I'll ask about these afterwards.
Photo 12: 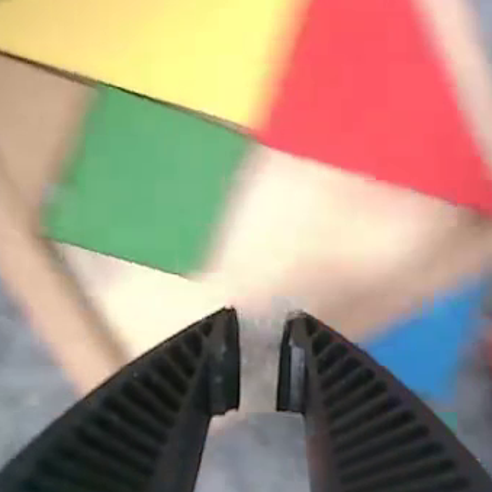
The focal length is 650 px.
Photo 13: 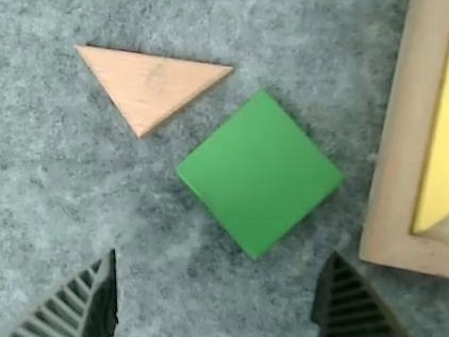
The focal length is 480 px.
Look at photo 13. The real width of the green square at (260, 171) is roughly 3.5 centimeters.
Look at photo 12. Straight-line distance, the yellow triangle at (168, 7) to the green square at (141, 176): 3.7 centimeters.
